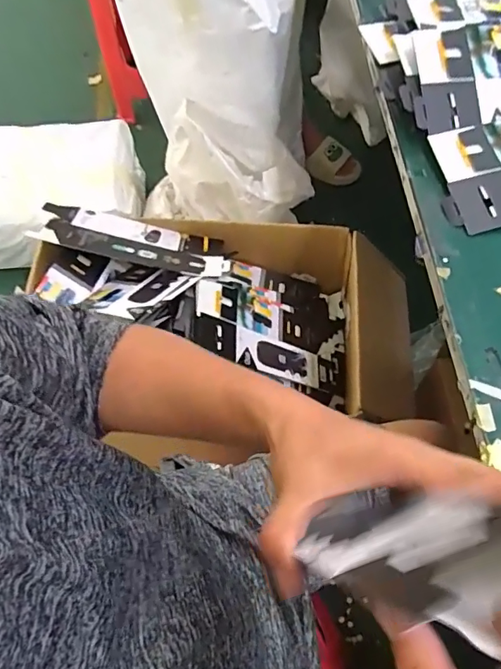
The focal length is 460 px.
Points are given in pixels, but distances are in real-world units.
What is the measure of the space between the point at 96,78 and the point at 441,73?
68.72 inches

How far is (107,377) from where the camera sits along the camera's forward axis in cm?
36.3

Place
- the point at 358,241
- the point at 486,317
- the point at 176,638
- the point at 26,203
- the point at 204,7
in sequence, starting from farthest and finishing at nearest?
the point at 26,203, the point at 204,7, the point at 358,241, the point at 486,317, the point at 176,638

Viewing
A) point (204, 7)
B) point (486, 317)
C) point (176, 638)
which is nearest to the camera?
point (176, 638)

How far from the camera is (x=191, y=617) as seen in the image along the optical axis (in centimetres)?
33.5

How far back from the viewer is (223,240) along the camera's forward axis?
38.91 inches

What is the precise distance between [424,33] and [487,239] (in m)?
0.296

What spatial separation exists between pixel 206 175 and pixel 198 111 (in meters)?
0.131

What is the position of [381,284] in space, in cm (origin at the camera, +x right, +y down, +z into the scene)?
(27.5, -9.6, 94.8)

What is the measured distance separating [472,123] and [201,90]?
78.5cm

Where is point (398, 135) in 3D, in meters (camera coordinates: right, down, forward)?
(0.195, -0.252, 0.620)

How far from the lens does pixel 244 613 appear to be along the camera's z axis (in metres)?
0.391

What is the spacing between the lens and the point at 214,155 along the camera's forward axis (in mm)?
1140

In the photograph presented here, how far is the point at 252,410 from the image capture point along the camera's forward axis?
0.294 m

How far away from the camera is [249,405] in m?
0.297

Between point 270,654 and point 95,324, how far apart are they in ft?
1.155

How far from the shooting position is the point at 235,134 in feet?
3.882

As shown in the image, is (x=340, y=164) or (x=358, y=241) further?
(x=340, y=164)

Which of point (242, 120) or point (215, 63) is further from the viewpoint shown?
point (242, 120)

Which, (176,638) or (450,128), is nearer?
(176,638)

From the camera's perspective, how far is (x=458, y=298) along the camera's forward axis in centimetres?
48.4

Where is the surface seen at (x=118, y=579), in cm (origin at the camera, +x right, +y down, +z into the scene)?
(-8.2, 15.6, 28.5)

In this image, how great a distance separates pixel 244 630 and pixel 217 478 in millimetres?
203
